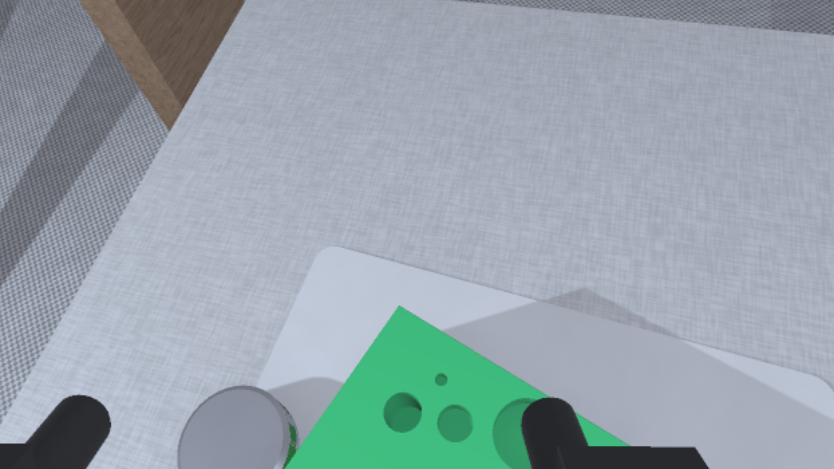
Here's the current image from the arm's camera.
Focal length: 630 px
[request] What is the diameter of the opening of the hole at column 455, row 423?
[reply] Approximately 0.024 meters
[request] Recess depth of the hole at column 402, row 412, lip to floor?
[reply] Approximately 0.039 meters
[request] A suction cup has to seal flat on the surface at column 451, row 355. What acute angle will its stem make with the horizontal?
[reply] Approximately 90 deg
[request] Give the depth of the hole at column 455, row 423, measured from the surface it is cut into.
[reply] Approximately 0.011 meters
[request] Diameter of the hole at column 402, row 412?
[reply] Approximately 0.026 meters
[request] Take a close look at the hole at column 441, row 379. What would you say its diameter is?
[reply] Approximately 0.009 meters
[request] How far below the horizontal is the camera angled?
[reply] Approximately 61 deg
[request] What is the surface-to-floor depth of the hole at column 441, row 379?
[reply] Approximately 0.008 meters
